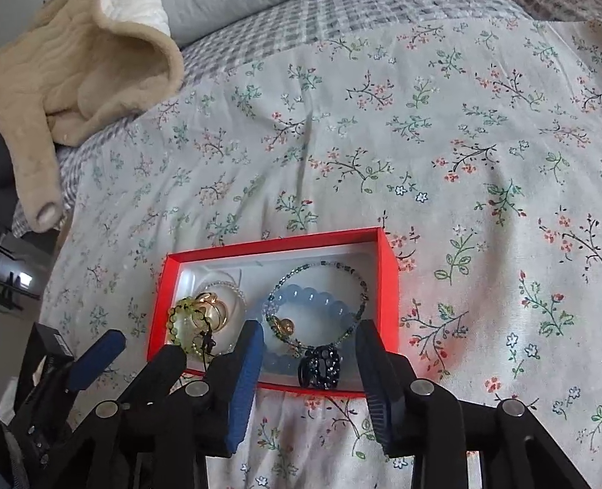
### Quick one: depth of the point at (527,289)?
Roughly 16.7 cm.

### For this image, is the point at (219,237) less than 20 cm away from the camera? Answer yes or no.
No.

### Compute the depth of the point at (183,176) in camera coordinates.
Roughly 40.8 cm.

### Distance of the point at (250,63) from the lens?
Roughly 37.9 cm.

### whats closer to the camera the point at (165,10) or the point at (406,28)
The point at (406,28).

### How far from the camera would you say the point at (361,197) is?
Roughly 25.2 cm.

